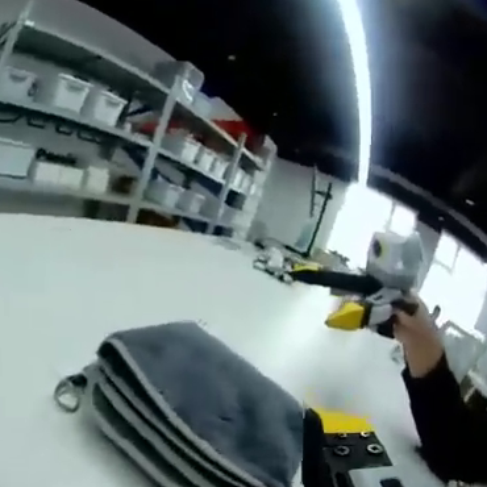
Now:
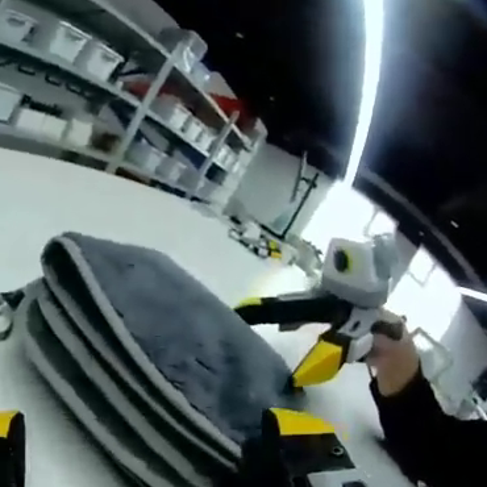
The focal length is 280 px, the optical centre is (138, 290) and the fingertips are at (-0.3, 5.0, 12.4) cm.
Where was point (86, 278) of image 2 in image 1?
[133, 369]
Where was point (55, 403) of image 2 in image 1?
[118, 453]
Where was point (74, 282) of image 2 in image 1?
[125, 372]
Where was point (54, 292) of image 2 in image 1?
[110, 378]
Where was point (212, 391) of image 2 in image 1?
[231, 437]
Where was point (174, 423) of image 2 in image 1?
[205, 464]
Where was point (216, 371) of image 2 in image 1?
[234, 421]
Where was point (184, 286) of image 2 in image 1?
[209, 352]
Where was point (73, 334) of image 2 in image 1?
[128, 408]
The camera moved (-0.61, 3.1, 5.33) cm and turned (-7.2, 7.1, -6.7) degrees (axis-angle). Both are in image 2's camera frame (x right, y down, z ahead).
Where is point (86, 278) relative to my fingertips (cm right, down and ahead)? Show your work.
In image 1: (133, 369)
Lens distortion: small
Corrected for the turn = (133, 369) rotated by (7.2, -7.1, 6.7) degrees = (92, 330)
Parallax in y = 330 - 278 = 52 px
Pixels from centre = 330 - 290 = 40 px
Depth = (focal length * move down - pixels from centre * move ahead) / parallax = (280 * 3.1 - 40 * 5.33) / 52 = (868 - 213.2) / 52 = 654.8 / 52 = 12.6 cm
Right of the camera = (x - centre x) * depth / focal length = (86 - 138) * 12.6 / 280 = -2.3 cm
Down from the camera = (y - centre y) * depth / focal length = (278 - 290) * 12.6 / 280 = -0.5 cm
Offset = (right, down, depth) - fingertips = (-2.3, -0.5, 12.6) - (-0.3, 5.0, 12.4) = (-2.0, -5.5, 0.2) cm
Would the fingertips close on that exact spot? no
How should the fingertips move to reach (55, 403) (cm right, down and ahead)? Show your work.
In image 1: (118, 453)
Lens distortion: large, but it mostly cancels out here
Corrected for the turn = (118, 453) rotated by (7.2, -7.1, 6.7) degrees = (69, 406)
Parallax in x = 69 - 55 = 14 px
Pixels from centre = 69 - 138 = -69 px
Depth = (focal length * move right - pixels from centre * move ahead) / parallax = (280 * (-0.61) - (-69) * 5.33) / 14 = (-170.8 - (-367.77)) / 14 = 196.97 / 14 = 14.1 cm
Right of the camera ≈ -4.6 cm
Down from the camera ≈ 6.3 cm
Offset = (right, down, depth) - fingertips = (-4.6, 6.3, 14.1) - (-0.3, 5.0, 12.4) = (-4.3, 1.3, 1.7) cm
Would the fingertips close on that exact spot? no
